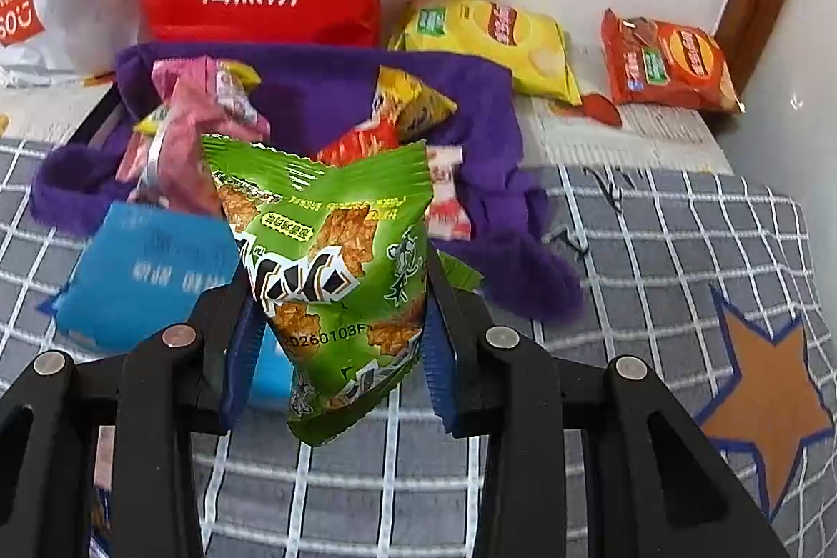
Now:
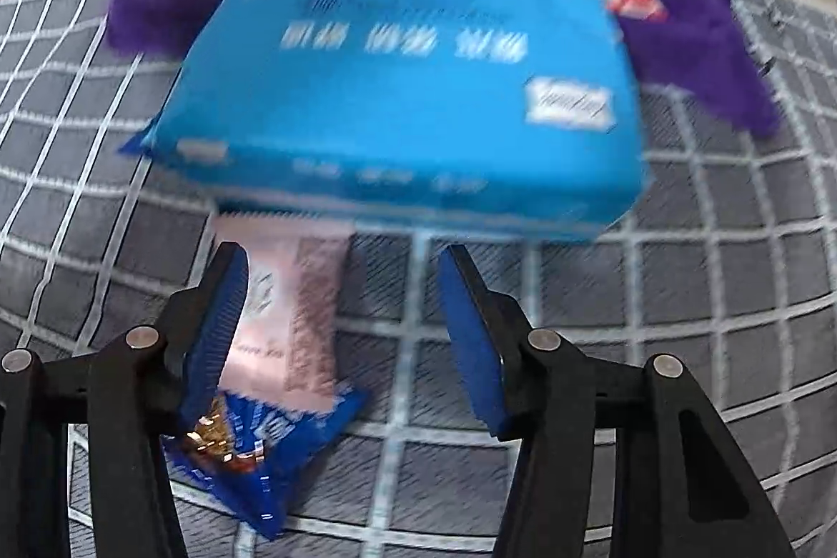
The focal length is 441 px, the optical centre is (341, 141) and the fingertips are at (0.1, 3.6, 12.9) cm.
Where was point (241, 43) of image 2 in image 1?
[110, 265]
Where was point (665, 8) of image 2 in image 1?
[469, 220]
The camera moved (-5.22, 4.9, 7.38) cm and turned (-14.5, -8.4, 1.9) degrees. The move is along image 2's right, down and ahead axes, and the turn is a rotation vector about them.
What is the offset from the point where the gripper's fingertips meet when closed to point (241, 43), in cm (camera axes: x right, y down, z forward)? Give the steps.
Match in image 1: (110, 265)
Lens distortion: too large to triangulate
Depth ≈ 14.7 cm
Right of the camera ≈ -3.5 cm
Down from the camera ≈ -3.4 cm
Offset = (right, down, depth) − fingertips = (-3.5, -3.4, 14.7) − (0.1, 3.6, 12.9) = (-3.6, -7.0, 1.8) cm
Would the fingertips close on that exact spot? no
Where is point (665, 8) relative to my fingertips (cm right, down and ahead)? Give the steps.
Match in image 1: (469, 220)
Lens distortion: too large to triangulate
Depth ≈ 18.3 cm
Right of the camera ≈ 17.6 cm
Down from the camera ≈ -7.2 cm
Offset = (right, down, depth) − fingertips = (17.6, -7.2, 18.3) − (0.1, 3.6, 12.9) = (17.5, -10.8, 5.4) cm
Would the fingertips close on that exact spot? no
